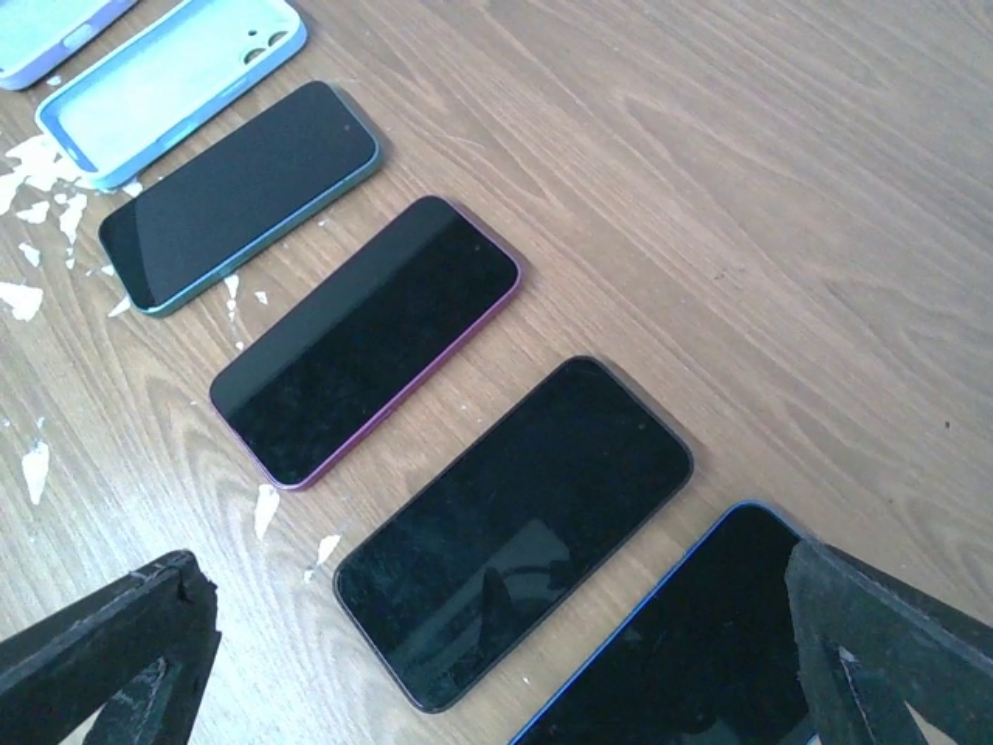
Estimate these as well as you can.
### Planning a pinch grasp: is the black phone @ (501, 536) narrower than the 4.4 centimeters finger gap?
nope

### How long would the black phone @ (501, 536) be if I held it up to a ruler (centimeters)? No need to be exact.
roughly 15 centimeters

### Need to know the nearer one: the case @ (143, 100) or the black phone @ (501, 536).
the black phone

### In three-dimensional space, how far apart are the case @ (143, 100) and the black phone @ (501, 536) (centimeters)? No need to be exact.
roughly 32 centimeters

